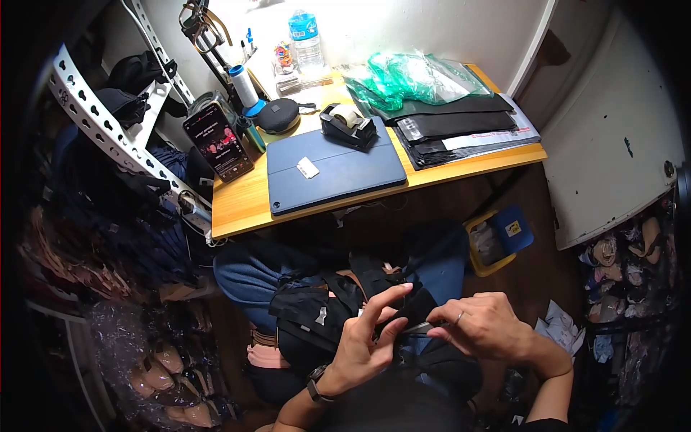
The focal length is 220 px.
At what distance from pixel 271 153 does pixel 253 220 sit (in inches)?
5.49

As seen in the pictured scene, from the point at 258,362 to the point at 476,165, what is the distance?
57.6 cm

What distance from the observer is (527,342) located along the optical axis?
0.537 feet

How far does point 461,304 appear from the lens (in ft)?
0.684

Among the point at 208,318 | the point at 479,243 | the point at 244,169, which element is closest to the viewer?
the point at 244,169

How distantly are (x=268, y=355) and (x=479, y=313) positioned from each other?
354 millimetres

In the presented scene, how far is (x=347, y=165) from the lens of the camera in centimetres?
37.9

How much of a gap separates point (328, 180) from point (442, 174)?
20.7cm

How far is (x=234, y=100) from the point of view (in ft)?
1.407

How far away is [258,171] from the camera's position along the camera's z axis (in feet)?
1.321

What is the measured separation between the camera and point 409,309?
23.7 cm

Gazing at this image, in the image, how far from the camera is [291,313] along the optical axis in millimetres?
297

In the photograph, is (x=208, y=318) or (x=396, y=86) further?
(x=208, y=318)

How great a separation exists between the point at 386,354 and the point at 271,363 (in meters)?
0.244

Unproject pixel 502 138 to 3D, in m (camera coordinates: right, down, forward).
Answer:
(0.340, -0.184, 0.398)

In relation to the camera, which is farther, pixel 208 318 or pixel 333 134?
pixel 208 318

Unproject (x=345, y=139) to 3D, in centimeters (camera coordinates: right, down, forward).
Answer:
(-1.5, -14.4, 38.6)

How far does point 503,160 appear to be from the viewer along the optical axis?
396 mm

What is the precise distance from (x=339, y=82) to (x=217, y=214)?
0.428 meters

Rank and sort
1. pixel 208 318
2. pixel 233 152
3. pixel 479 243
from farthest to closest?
pixel 208 318 > pixel 479 243 > pixel 233 152

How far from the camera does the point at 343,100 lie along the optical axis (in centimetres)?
46.7

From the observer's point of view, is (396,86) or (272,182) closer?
(272,182)

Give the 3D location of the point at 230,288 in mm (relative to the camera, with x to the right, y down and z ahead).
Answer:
(-259, 146, 395)
